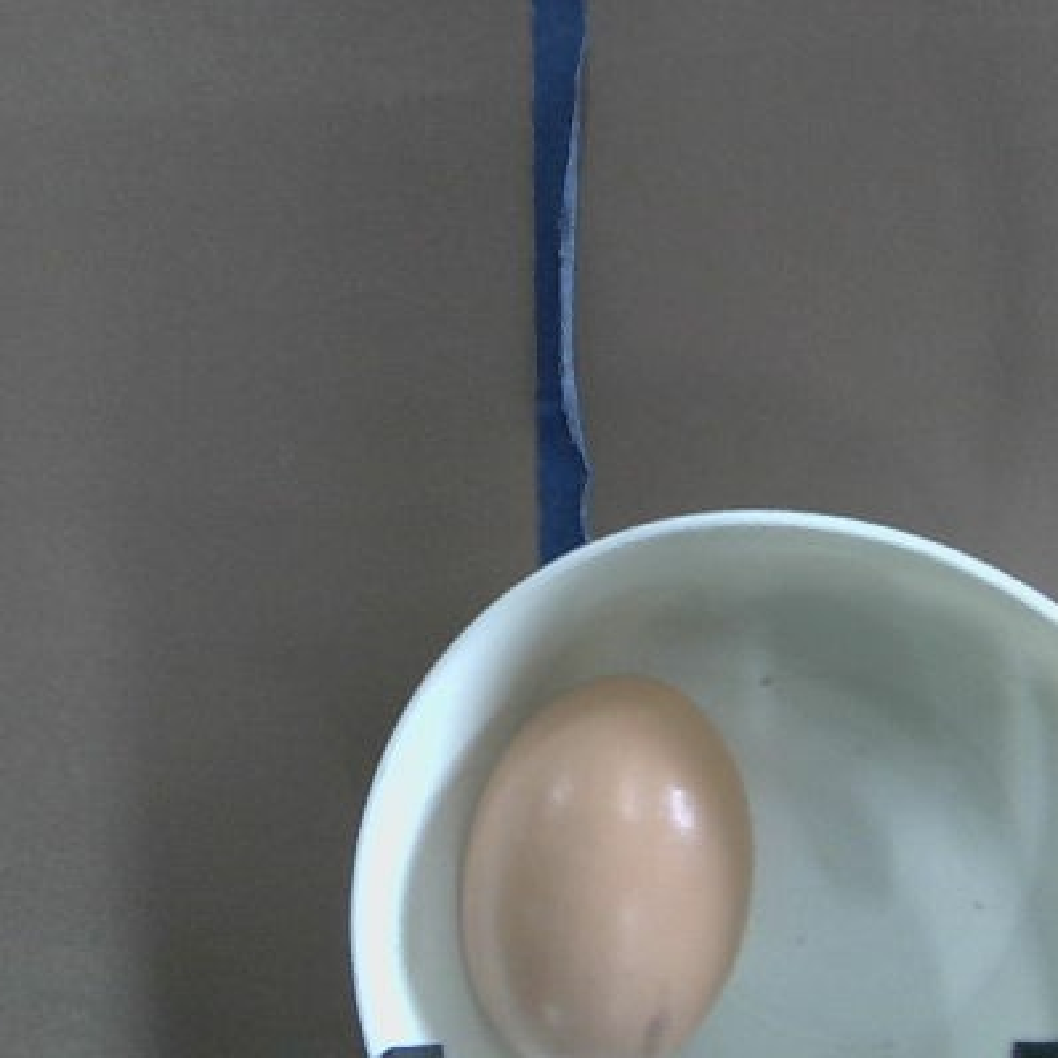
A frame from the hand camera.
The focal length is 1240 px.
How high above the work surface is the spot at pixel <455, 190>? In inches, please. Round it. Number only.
0

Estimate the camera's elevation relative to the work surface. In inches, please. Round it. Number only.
8

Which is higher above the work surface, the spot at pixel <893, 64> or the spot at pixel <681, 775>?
spot at pixel <681, 775>

